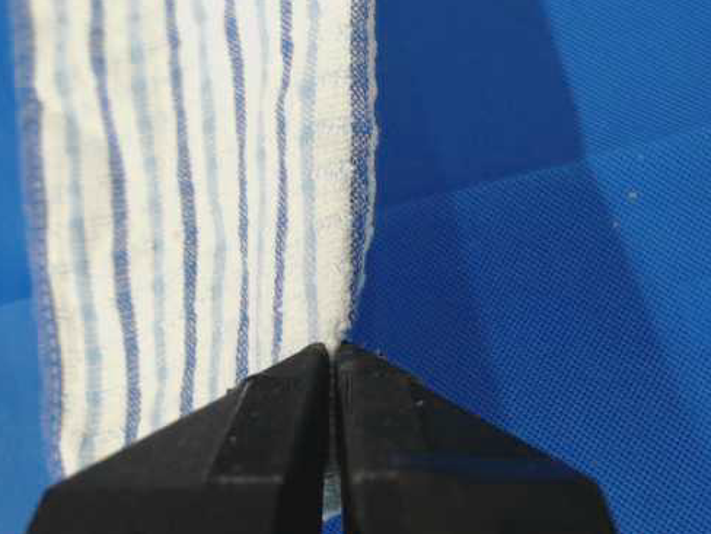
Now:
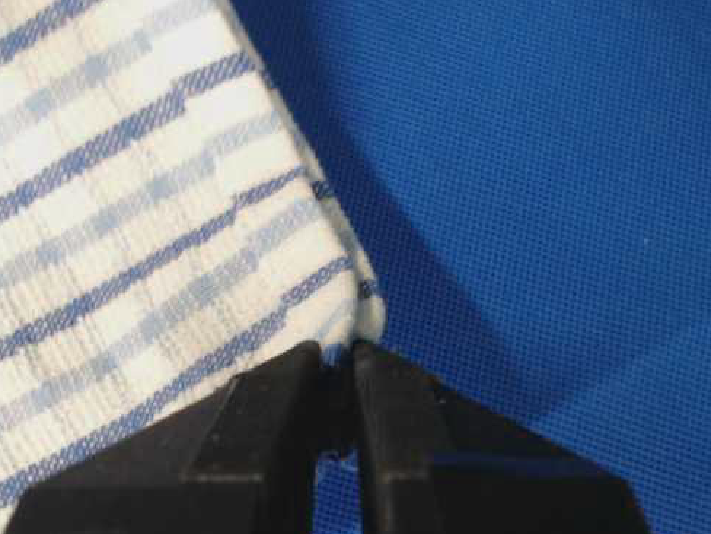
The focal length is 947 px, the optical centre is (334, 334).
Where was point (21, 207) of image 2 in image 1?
out of view
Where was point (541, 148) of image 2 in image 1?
out of view
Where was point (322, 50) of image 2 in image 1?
out of view
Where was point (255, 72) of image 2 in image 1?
out of view
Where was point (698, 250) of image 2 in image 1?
out of view
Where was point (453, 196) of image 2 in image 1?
out of view
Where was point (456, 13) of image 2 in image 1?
out of view
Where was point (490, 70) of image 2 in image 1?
out of view
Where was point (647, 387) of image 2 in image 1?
out of view
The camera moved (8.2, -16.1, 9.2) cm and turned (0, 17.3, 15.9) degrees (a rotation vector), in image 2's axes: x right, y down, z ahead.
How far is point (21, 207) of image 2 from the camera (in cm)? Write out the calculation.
In image 1: out of view, so can't triangulate
Estimated depth ≈ 19.5 cm
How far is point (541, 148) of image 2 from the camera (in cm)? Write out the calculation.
In image 1: out of view, so can't triangulate
Estimated depth ≈ 21.2 cm
